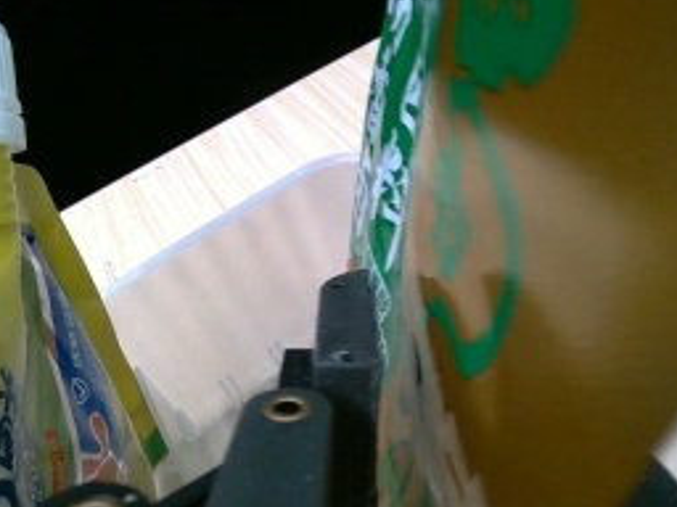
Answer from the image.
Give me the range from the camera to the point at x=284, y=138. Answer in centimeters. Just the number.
37.0

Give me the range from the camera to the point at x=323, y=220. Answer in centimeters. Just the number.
22.9

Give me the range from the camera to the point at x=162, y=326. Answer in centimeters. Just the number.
21.4

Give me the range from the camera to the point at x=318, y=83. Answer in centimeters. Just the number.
40.2

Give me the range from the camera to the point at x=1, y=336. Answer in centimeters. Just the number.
9.4

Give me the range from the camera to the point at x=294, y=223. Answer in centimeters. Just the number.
22.3

